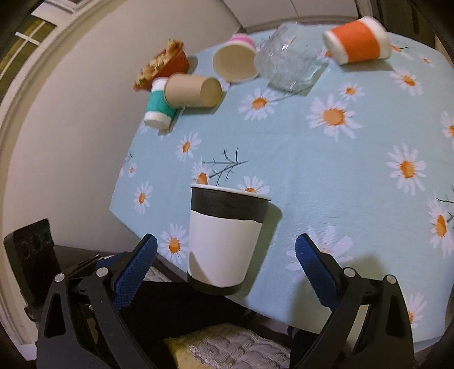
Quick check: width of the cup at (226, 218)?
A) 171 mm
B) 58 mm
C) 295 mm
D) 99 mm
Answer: B) 58 mm
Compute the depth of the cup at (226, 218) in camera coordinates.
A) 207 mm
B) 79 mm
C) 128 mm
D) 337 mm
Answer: C) 128 mm
